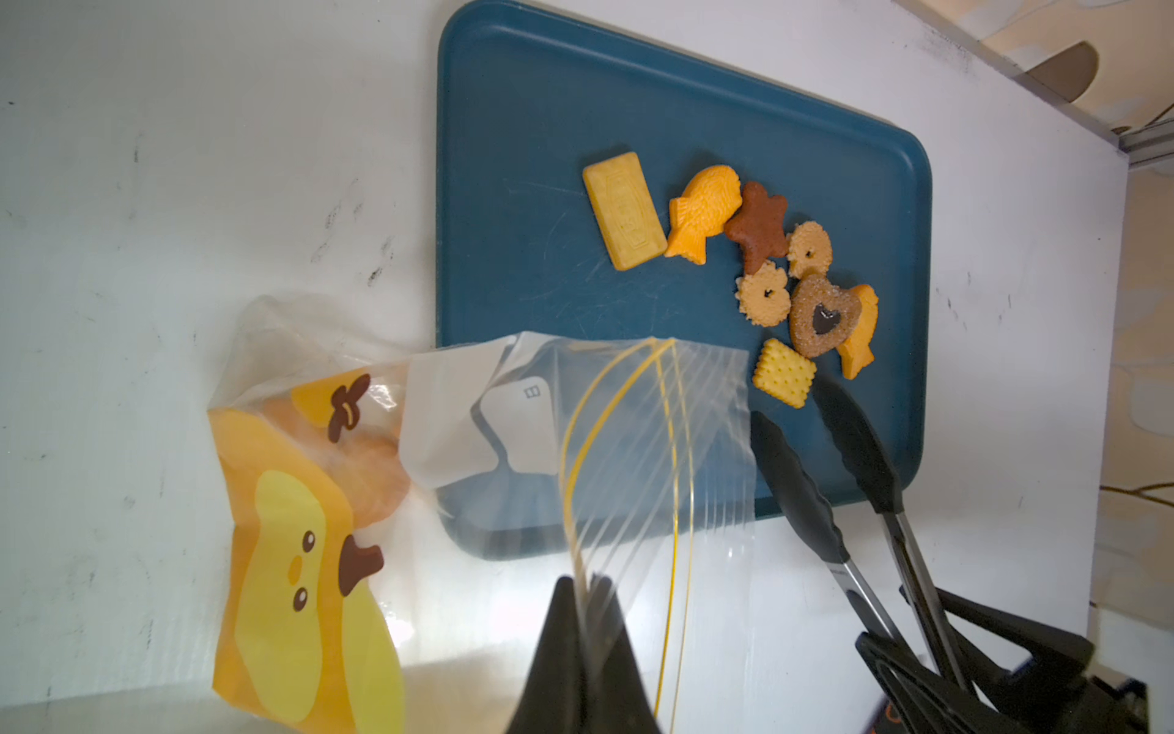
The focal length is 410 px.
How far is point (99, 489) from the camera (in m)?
0.164
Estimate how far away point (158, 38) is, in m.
0.167
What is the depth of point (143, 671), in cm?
17.1
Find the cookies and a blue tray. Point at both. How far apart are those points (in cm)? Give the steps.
Cookies: at (765, 295), depth ≈ 27.4 cm
Blue tray: at (508, 159), depth ≈ 21.6 cm
Difference in the image plane ≈ 17.1 cm
Depth difference = 27.4 - 21.6 = 5.8 cm
Total distance = sqrt(difference in the image plane^2 + depth difference^2) = sqrt(17.1^2 + 5.8^2) = 18.1 cm
